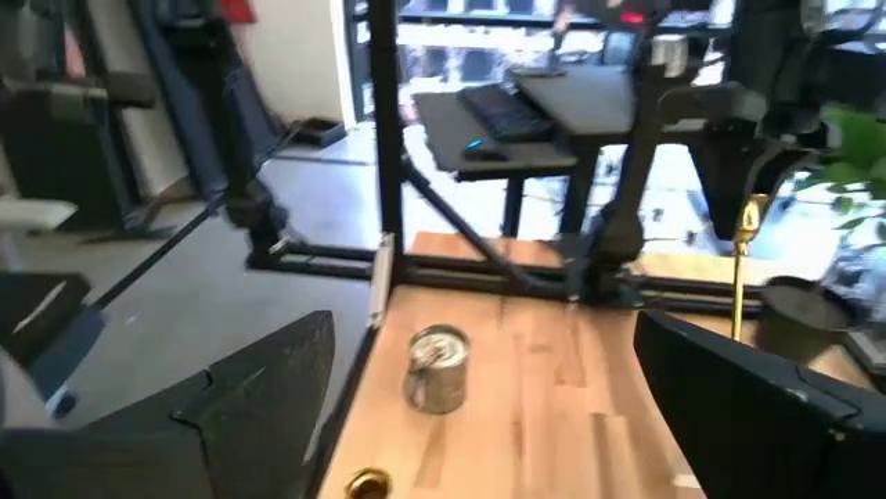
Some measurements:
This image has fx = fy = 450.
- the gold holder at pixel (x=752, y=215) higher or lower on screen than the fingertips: higher
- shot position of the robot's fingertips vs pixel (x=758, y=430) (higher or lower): higher
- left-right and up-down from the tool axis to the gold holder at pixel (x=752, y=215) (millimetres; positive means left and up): [-212, -36]
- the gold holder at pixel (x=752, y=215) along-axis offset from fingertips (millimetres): 224
